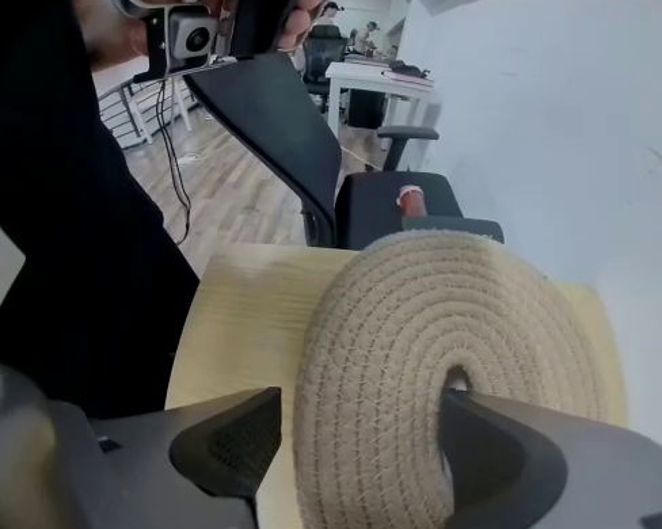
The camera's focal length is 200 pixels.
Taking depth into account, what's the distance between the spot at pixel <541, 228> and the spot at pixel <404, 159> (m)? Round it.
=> 1.45 m
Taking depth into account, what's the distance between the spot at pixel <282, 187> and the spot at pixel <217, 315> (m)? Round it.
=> 1.35 m
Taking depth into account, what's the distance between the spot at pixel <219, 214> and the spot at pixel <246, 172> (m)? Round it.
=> 0.45 m
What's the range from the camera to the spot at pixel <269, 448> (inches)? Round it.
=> 3 in
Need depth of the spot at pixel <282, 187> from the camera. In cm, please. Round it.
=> 140 cm
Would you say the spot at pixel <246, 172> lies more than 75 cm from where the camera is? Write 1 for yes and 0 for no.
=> 1
